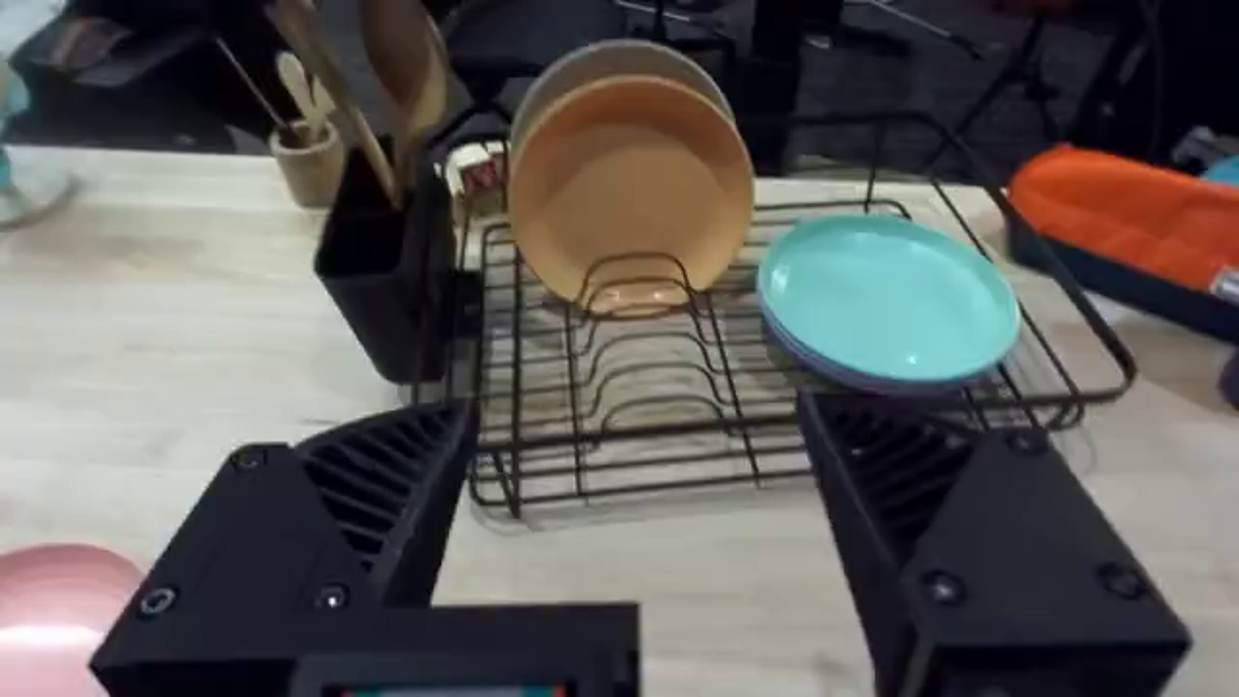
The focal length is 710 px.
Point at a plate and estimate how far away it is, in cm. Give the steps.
Location: (893, 306)
Edge pixels: (761, 304), (1017, 304)
Apparent span = 1017 − 761 = 256 px
Actual span ≈ 17.4 cm
Distance = focal length × actual span ÷ apparent span = 710 × 17.4 ÷ 256 = 48.3 cm
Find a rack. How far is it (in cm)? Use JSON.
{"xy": [639, 405], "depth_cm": 49.1}
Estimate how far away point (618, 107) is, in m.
0.477
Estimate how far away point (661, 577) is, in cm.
40.8
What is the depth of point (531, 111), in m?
0.501
